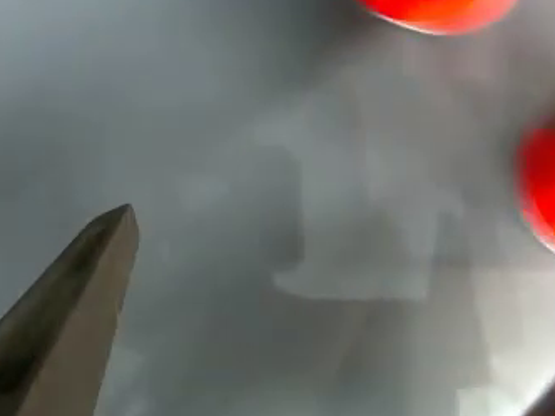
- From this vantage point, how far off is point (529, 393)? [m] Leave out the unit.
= 0.17
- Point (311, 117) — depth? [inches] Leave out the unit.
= 9
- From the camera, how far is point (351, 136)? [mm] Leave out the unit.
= 212
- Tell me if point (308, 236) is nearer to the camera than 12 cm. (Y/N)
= N
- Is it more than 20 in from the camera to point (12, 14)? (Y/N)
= N
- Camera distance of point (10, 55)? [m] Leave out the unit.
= 0.24
